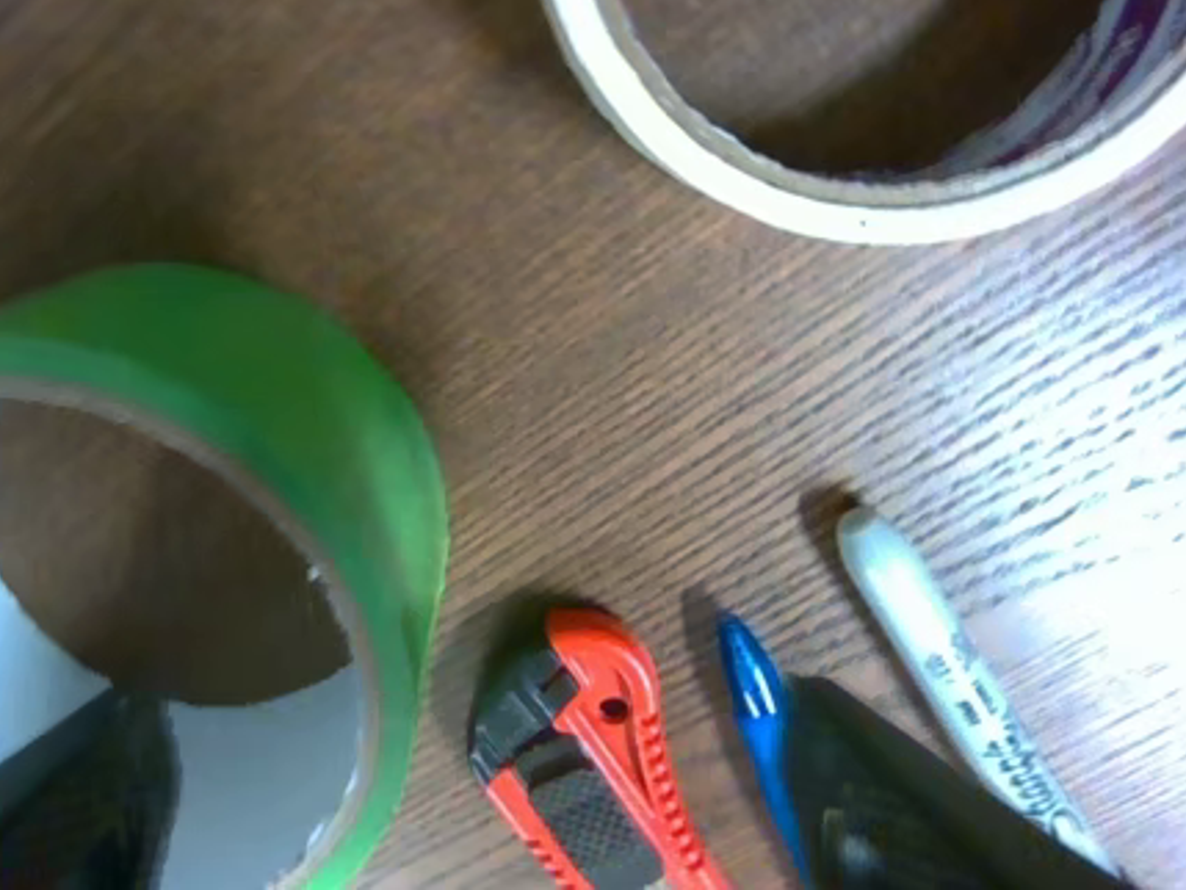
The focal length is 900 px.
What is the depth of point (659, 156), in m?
0.110
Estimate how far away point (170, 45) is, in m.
0.136
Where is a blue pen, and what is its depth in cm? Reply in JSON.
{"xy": [756, 684], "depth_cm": 15.2}
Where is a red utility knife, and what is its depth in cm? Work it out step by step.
Position in the image: (573, 764)
Endpoints: (492, 798), (665, 740)
Size in pixels = √((665 - 492)² + (798 - 740)²) = 182 px
Actual size ≈ 3.3 cm
Distance from the camera = focal length · actual size / size in pixels = 900 · 3.3 / 182 = 16.3 cm
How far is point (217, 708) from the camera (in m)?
0.168
